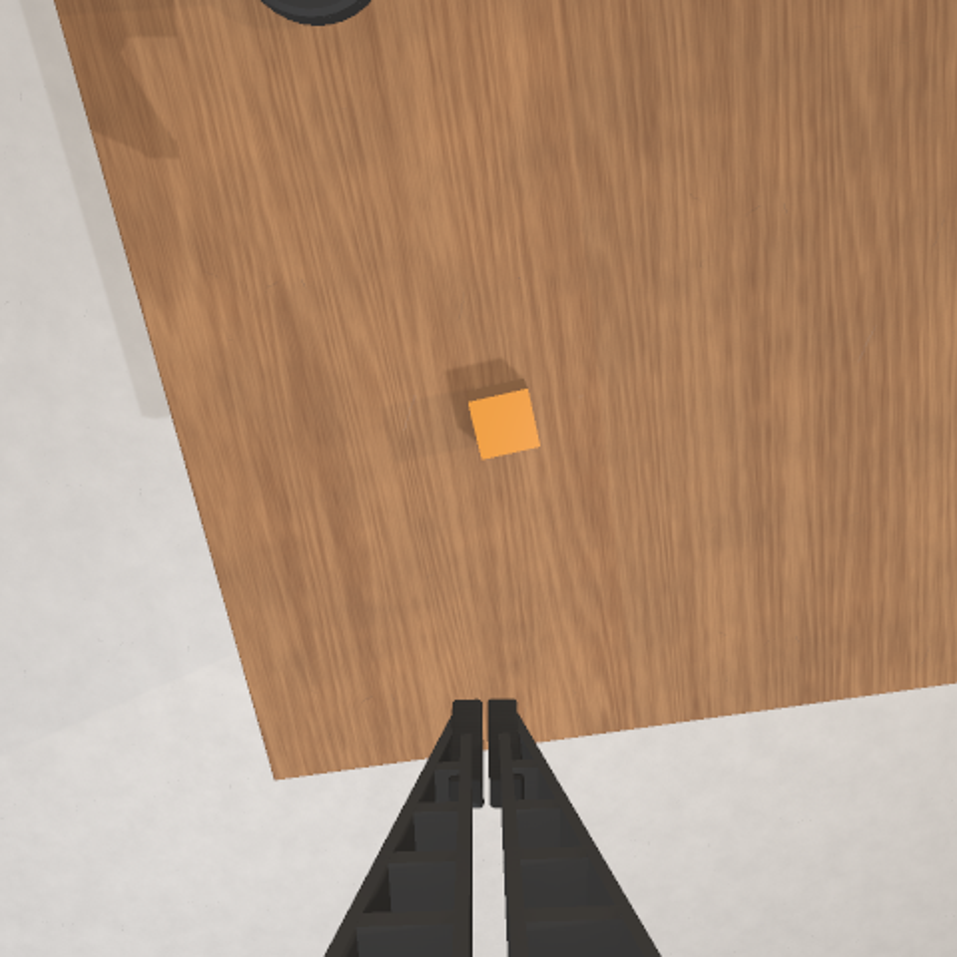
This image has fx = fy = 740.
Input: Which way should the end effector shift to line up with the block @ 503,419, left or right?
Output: right
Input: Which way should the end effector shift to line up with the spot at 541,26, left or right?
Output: right
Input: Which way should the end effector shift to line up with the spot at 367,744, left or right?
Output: left
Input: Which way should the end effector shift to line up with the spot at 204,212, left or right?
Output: left
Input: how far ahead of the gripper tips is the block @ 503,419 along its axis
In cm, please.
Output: about 30 cm
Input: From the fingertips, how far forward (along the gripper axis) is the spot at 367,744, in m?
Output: about 0.34 m
